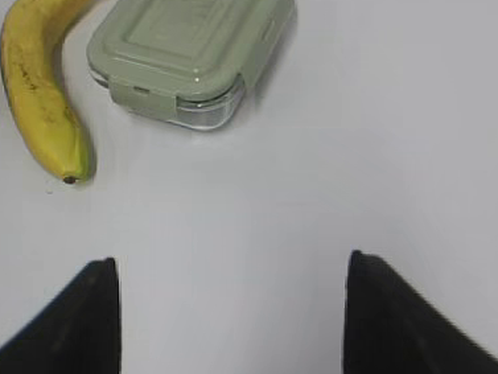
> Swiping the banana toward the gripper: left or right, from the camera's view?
right
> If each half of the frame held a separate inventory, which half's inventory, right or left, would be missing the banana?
right
